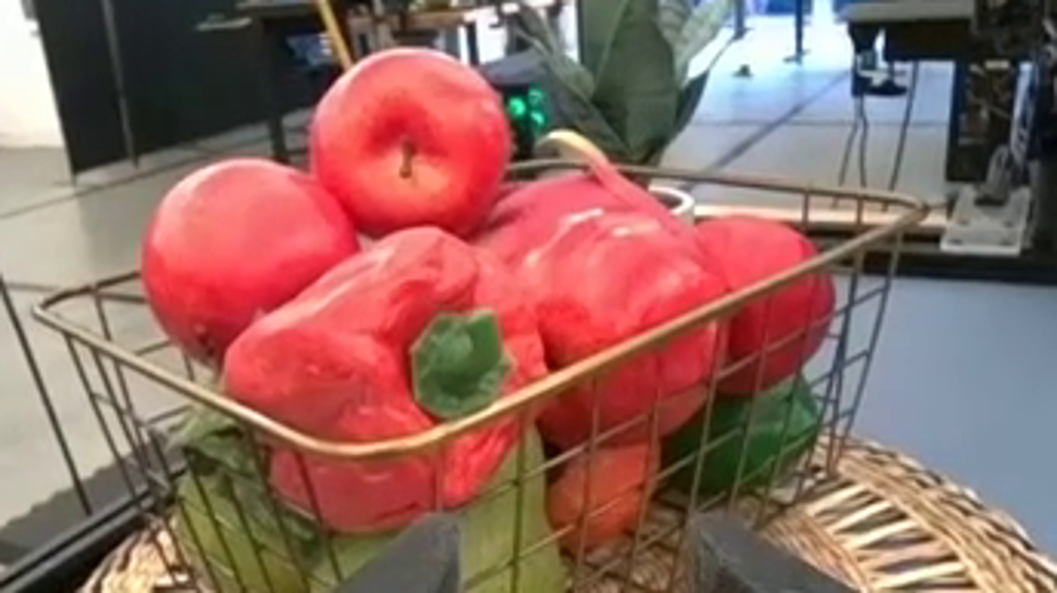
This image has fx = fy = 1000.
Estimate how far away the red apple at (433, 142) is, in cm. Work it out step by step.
True size ≈ 7.8 cm
Edges: (308, 142), (511, 142)
Apparent size = 511 - 308 = 203 px
Depth = focal length · true size / apparent size = 1000 · 7.8 / 203 = 38.4 cm
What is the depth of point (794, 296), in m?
0.342
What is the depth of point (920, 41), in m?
1.103
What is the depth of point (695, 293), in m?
0.312
